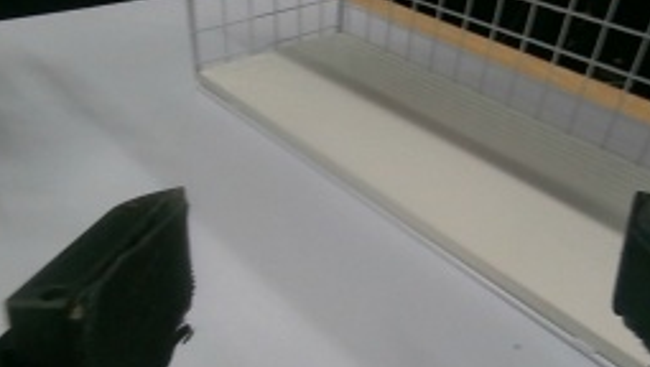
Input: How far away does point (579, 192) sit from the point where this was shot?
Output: 0.327 m
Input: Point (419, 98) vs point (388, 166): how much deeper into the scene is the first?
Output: 0.079 m
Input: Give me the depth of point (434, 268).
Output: 0.290 m
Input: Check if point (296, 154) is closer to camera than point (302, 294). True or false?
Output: False
